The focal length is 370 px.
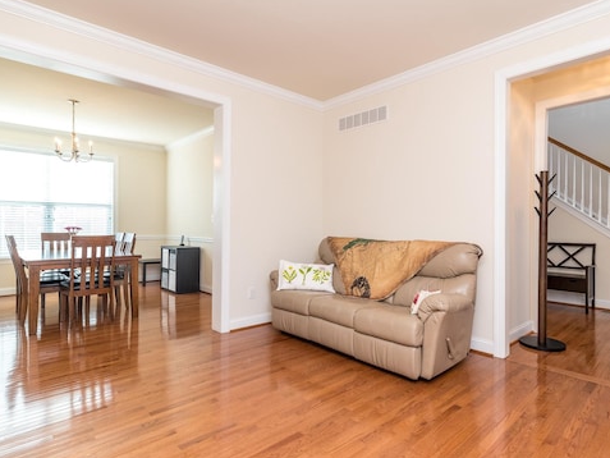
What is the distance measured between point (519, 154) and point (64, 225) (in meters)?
7.02

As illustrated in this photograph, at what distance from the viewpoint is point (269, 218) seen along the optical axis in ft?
14.0

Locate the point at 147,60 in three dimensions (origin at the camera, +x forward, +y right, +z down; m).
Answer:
(3.44, -1.38, -1.50)

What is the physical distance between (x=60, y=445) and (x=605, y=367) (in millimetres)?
3631

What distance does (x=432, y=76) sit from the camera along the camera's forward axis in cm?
347

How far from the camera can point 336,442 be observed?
1.91 m

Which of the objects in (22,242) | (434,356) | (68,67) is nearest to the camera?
(434,356)

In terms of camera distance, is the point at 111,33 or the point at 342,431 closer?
the point at 342,431

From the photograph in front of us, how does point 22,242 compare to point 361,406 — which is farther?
point 22,242

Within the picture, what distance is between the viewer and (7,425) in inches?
87.5

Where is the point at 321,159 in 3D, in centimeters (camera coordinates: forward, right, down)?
(476, 24, -91)

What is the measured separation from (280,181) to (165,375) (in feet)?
7.76

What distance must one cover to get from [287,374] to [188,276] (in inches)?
149

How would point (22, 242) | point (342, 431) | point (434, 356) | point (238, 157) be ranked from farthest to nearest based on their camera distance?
1. point (22, 242)
2. point (238, 157)
3. point (434, 356)
4. point (342, 431)

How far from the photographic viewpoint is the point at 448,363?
105 inches

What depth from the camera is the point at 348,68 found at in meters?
3.65

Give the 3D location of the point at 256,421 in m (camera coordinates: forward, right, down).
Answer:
(2.15, -0.26, 1.10)

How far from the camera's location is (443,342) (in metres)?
2.56

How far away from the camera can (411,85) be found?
12.0ft

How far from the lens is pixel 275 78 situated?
4019 millimetres

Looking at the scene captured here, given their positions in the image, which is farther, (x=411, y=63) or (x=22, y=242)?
(x=22, y=242)

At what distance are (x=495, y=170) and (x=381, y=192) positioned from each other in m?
1.28

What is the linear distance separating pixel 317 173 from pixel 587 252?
12.8 feet
